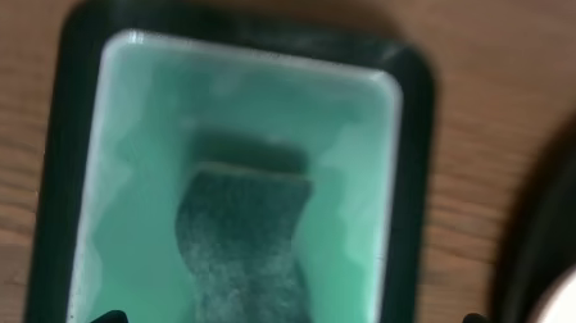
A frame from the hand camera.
Input: How far off is pixel <327, 48> from whoever took this picture (m)?
Output: 0.239 metres
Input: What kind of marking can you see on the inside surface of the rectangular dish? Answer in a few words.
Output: Cloudy, lighter patches
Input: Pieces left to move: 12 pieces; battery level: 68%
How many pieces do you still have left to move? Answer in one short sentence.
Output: I have 12 pieces left to move.
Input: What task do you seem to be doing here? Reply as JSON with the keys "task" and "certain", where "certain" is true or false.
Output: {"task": "picking up or placing the dark green piece in the rectangular dish", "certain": false}
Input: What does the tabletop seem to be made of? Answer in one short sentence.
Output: The tabletop seems to be made of wood.
